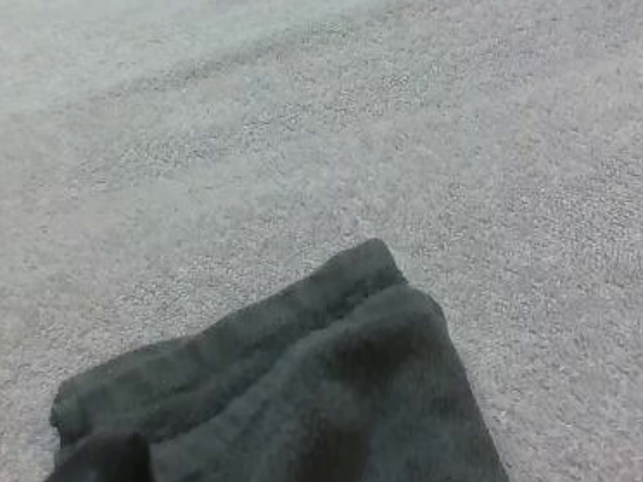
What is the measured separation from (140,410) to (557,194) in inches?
6.40

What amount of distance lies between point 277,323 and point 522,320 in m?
0.080

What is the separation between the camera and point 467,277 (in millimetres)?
358

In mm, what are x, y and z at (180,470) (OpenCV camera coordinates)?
(-41, 67, 310)

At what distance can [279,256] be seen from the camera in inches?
14.91

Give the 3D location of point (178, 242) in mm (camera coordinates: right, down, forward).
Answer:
(-53, 1, 392)

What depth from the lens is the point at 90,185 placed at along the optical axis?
424 mm

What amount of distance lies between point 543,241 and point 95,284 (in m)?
0.162

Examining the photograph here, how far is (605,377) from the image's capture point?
0.322 m

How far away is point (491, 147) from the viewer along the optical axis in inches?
15.53

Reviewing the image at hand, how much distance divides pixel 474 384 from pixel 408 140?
11.3cm

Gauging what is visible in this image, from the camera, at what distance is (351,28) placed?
454 mm

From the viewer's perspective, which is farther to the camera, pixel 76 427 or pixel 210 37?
pixel 210 37

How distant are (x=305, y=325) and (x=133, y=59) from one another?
189 millimetres

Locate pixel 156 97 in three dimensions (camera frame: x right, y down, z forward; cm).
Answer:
(-7.0, -6.1, 45.1)

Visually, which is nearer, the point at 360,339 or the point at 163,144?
the point at 360,339

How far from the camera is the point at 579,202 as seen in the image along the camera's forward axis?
370 mm

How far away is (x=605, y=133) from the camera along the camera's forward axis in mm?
389

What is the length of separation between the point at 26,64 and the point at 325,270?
0.691ft

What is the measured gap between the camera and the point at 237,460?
30.6cm
